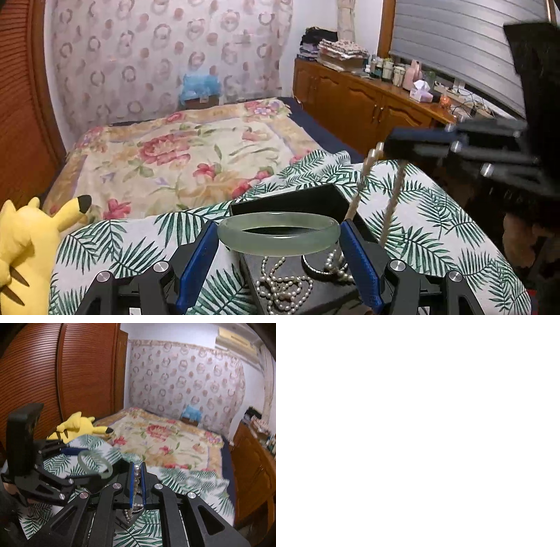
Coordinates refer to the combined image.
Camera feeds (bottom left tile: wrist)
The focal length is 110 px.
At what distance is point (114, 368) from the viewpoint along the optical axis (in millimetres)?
1094

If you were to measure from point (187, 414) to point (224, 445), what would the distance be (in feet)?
3.186

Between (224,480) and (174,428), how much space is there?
0.790m

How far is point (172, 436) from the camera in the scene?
1.036 meters

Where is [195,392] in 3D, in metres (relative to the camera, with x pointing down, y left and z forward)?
(-0.834, -1.028, 1.543)

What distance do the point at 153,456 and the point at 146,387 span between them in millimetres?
1665

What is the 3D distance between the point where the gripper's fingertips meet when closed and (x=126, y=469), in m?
0.159

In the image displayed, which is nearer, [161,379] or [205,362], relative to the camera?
[205,362]

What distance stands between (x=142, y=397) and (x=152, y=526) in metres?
2.201

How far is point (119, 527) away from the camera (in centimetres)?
17.5

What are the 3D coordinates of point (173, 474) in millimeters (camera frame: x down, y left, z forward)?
(209, -211, 575)

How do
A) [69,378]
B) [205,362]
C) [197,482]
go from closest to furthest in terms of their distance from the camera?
[197,482] → [69,378] → [205,362]

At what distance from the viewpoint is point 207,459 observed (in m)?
0.770

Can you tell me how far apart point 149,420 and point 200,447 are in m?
0.697

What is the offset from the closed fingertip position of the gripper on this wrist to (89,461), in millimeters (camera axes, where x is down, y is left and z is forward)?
(40, 165, 203)

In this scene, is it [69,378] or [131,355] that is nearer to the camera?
[69,378]

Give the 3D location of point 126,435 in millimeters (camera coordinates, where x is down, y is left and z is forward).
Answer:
(-34, 102, 975)

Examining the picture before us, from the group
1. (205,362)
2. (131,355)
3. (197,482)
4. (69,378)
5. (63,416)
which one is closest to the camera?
(197,482)

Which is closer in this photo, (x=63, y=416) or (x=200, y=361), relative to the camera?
(x=63, y=416)

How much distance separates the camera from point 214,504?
0.203 metres

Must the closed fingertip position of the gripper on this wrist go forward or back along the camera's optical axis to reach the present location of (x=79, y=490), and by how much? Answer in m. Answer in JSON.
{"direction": "forward", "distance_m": 0.059}

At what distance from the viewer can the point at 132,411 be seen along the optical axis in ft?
4.586

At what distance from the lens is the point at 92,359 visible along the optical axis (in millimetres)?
780

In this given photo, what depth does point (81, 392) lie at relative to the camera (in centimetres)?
86.9

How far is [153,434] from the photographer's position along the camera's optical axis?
104.0 centimetres

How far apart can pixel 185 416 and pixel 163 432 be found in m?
0.928

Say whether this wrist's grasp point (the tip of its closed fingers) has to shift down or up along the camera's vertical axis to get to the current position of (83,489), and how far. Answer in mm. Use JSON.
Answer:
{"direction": "down", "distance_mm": 75}
